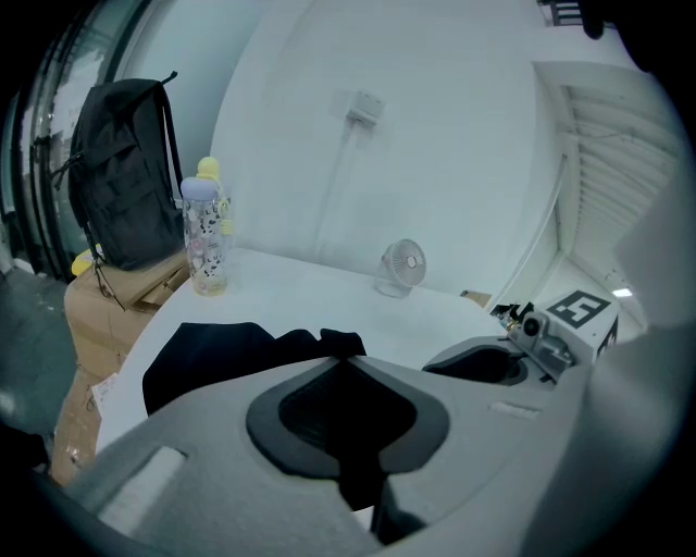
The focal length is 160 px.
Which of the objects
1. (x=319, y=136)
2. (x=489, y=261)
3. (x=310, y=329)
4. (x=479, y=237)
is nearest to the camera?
(x=310, y=329)

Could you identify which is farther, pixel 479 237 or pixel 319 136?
pixel 479 237

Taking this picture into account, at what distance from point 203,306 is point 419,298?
0.63m

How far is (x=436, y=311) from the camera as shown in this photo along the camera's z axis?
535 millimetres

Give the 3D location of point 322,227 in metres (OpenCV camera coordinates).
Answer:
(-0.069, -0.157, 0.524)

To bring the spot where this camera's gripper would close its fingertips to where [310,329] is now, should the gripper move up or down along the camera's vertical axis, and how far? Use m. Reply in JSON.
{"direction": "down", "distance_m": 0.050}

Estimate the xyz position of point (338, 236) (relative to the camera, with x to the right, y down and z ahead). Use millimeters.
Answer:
(-17, -135, 557)

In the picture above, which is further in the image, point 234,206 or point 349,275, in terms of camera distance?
point 349,275

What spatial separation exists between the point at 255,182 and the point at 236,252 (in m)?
0.21

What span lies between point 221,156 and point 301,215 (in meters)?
0.29

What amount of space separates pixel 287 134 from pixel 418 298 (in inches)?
26.31

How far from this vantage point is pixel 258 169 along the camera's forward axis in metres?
0.37

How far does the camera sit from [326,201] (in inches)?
19.03

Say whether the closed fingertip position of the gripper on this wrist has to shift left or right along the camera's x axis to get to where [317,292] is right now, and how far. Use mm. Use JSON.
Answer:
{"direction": "left", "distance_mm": 75}

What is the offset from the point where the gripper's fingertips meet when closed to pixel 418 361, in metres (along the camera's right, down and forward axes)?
(0.152, 0.132, 0.202)

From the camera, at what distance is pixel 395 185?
19.79 inches

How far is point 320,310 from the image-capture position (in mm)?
356

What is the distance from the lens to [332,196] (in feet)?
1.57

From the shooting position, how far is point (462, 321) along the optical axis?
0.54 meters

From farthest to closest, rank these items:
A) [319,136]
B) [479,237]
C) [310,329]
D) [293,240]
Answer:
1. [479,237]
2. [293,240]
3. [319,136]
4. [310,329]

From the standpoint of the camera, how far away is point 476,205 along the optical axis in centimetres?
63.0

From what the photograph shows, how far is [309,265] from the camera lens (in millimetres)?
515

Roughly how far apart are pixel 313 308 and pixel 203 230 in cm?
25.7

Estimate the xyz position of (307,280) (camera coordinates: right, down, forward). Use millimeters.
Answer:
(-99, 12, 441)

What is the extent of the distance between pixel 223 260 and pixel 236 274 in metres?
0.10

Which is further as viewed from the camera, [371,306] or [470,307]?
[470,307]

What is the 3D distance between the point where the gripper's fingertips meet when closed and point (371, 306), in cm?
33.4
